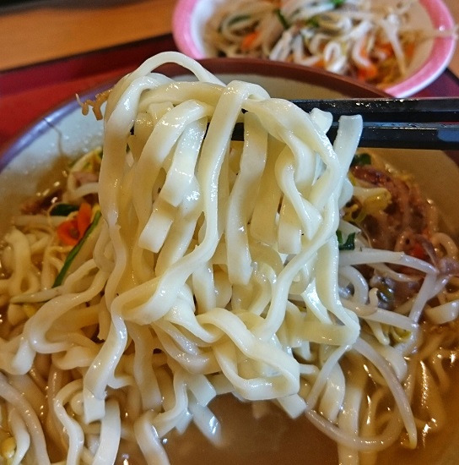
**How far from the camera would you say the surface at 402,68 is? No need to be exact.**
392mm.

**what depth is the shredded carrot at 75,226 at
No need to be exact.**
327mm.

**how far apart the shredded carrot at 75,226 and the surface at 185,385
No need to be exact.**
87mm.

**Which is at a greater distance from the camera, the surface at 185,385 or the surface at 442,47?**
The surface at 442,47.

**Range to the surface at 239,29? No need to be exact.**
421mm.

